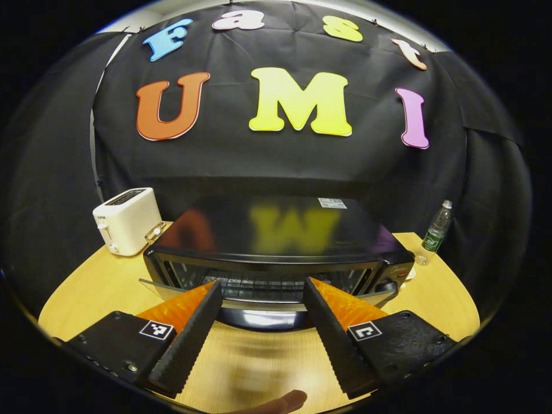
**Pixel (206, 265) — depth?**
Approximately 16.8 cm.

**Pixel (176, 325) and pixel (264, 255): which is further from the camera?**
Pixel (264, 255).

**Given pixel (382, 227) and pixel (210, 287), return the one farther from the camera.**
Pixel (382, 227).

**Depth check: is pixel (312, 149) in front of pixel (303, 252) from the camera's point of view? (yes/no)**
No.

